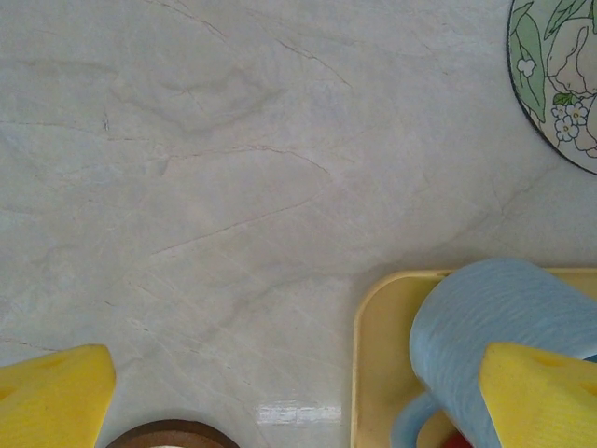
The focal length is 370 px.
<question>Give the depth of the point at (191, 424) relative to the camera.
A. 432 mm
B. 228 mm</question>
<answer>B. 228 mm</answer>
<question>What's the distance between the point at (72, 272) and the point at (273, 352)?
A. 538 mm
B. 1088 mm
C. 132 mm
D. 266 mm</question>
<answer>C. 132 mm</answer>
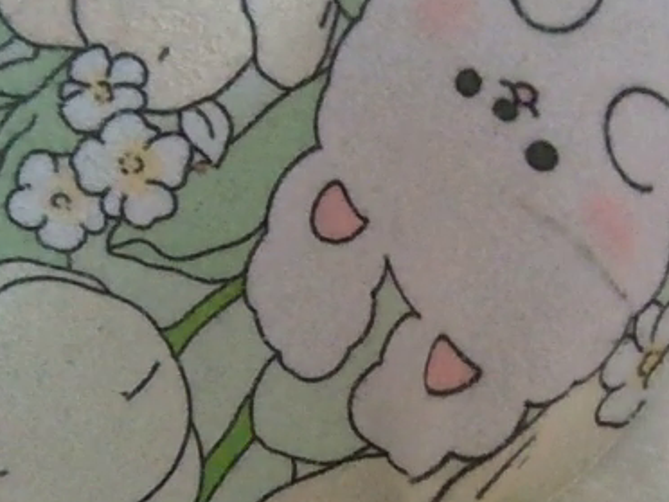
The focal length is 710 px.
<question>Give the depth of the point at (385, 24) relative to the camera.
A. 156 mm
B. 273 mm
C. 480 mm
D. 89 mm</question>
<answer>D. 89 mm</answer>
<question>What's the distance between the point at (660, 31) and the point at (6, 279)?
A. 57 mm
B. 90 mm</question>
<answer>B. 90 mm</answer>
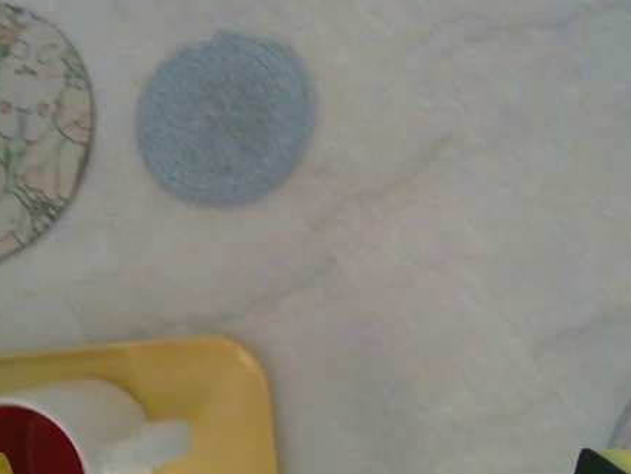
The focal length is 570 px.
<question>Give the depth of the point at (417, 419) relative to the camera.
A. 1342 mm
B. 305 mm
C. 146 mm
D. 640 mm</question>
<answer>B. 305 mm</answer>
<question>What's the distance between the point at (208, 345) and the point at (588, 212)?
A. 111 mm
B. 220 mm
C. 56 mm</question>
<answer>B. 220 mm</answer>
